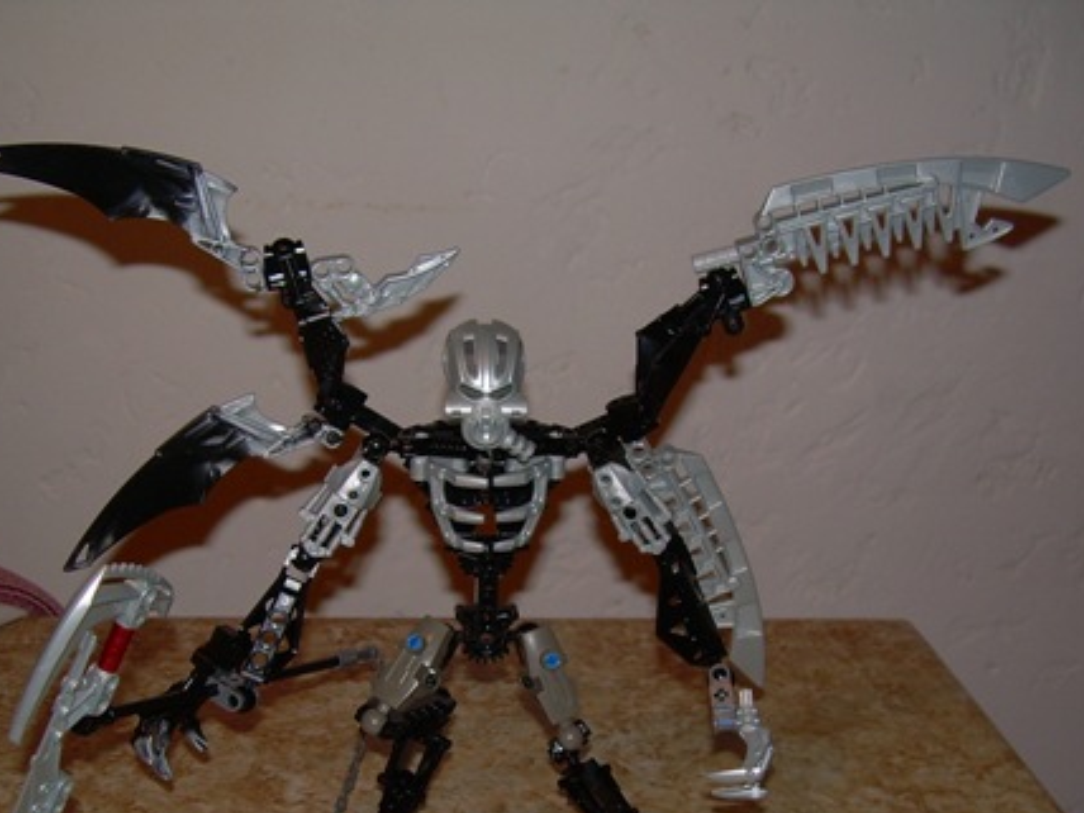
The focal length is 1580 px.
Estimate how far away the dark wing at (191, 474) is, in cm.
55.7
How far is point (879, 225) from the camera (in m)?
0.55
